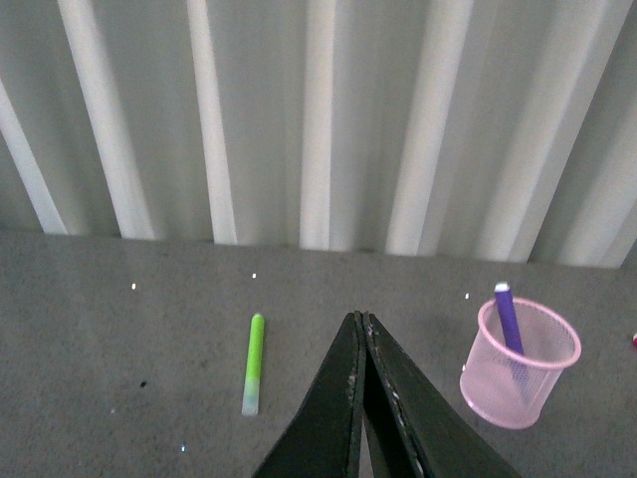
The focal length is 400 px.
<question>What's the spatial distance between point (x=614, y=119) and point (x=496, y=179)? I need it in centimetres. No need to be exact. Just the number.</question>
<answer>17</answer>
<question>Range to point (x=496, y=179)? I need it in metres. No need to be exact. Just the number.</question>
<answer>0.62</answer>
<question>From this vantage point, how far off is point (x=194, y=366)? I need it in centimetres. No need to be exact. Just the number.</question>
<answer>44</answer>
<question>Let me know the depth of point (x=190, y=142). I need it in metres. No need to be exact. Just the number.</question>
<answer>0.61</answer>
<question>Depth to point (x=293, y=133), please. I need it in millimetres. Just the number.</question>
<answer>601</answer>
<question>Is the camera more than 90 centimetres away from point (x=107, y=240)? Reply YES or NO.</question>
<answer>NO</answer>
